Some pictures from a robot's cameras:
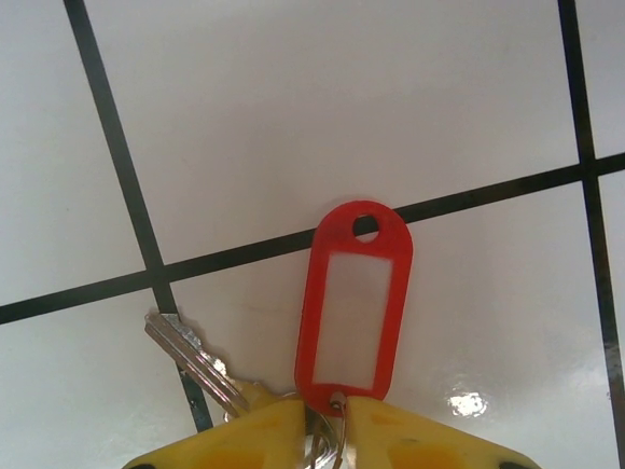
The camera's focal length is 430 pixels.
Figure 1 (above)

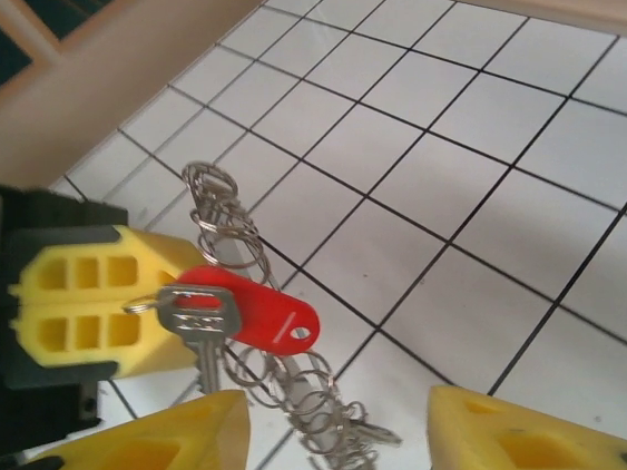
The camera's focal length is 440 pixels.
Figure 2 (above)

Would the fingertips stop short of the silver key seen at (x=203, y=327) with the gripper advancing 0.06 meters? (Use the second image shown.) no
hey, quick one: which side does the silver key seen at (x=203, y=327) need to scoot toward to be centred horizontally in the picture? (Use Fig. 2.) right
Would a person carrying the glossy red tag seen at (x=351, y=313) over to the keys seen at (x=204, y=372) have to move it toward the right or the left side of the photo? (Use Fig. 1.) left
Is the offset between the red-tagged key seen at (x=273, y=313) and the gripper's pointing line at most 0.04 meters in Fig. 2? yes
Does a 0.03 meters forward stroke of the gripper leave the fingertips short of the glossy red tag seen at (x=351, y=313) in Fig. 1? no
